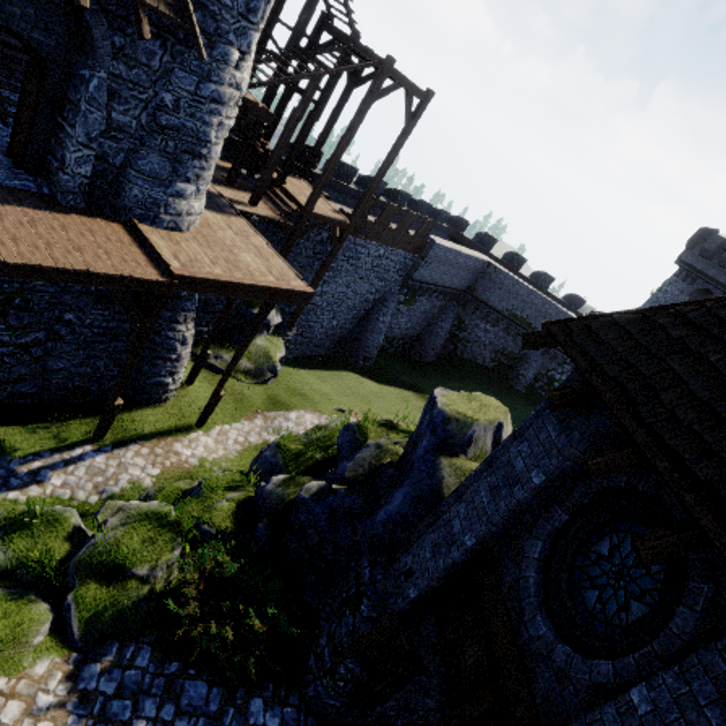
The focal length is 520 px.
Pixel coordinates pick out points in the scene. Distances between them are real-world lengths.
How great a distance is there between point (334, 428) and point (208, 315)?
326 inches

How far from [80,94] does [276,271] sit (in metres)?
6.51

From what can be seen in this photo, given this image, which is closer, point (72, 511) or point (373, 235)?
point (72, 511)

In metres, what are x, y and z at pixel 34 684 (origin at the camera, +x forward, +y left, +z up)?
(7.30, 5.03, -4.93)

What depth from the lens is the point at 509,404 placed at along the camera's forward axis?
126 feet

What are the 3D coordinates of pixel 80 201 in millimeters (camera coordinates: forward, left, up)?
(12309, 6740, 3796)

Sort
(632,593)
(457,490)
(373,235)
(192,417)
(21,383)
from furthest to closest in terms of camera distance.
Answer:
(373,235)
(192,417)
(21,383)
(457,490)
(632,593)

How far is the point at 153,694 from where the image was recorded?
7901 millimetres

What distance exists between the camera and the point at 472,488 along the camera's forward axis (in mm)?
8507

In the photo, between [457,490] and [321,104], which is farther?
[321,104]

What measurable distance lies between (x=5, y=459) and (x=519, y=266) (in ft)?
126

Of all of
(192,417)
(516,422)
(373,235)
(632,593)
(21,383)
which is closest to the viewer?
(632,593)

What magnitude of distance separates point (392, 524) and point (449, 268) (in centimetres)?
2674

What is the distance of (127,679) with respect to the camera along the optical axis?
7918mm

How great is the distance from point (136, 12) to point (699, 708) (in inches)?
525

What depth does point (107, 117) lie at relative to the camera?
38.6ft

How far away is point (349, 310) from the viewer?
31.3 meters

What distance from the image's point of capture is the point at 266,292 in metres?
14.8

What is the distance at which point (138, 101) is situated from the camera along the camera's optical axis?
12.0 meters

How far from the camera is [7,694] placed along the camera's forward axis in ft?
23.1

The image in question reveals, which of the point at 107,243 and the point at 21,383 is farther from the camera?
the point at 21,383

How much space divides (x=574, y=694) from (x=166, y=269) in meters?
11.5

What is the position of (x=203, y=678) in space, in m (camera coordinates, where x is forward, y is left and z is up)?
(8.39, 2.75, -5.44)
